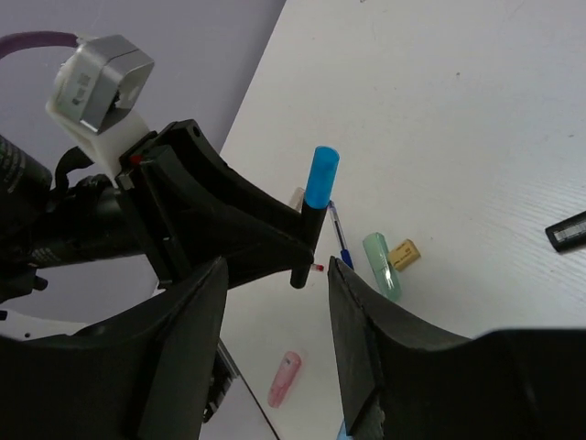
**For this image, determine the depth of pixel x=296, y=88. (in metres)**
0.676 m

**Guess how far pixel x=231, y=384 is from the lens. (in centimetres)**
60.2 cm

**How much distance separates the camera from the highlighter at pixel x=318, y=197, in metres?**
0.222 m

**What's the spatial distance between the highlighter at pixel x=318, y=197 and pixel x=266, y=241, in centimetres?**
4.4 cm

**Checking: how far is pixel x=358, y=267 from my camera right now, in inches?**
18.4 in

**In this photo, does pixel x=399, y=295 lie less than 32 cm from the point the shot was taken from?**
no

